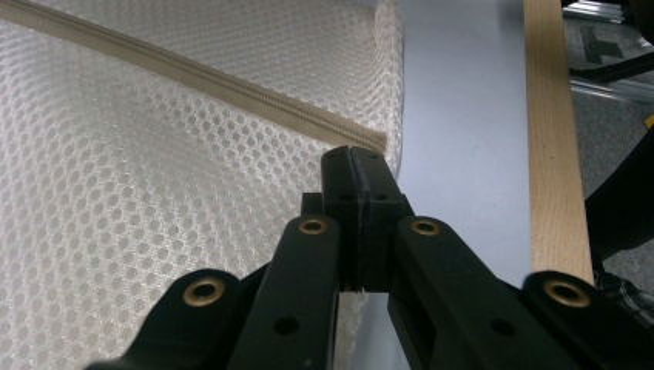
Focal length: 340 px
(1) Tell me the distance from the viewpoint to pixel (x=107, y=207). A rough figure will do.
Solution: 0.10m
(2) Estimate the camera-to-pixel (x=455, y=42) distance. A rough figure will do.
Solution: 0.15m
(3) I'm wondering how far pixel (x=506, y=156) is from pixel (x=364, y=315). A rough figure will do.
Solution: 0.08m
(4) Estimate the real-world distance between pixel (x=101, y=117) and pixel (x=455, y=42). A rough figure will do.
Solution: 0.15m
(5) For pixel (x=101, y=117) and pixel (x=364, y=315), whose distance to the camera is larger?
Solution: pixel (x=101, y=117)
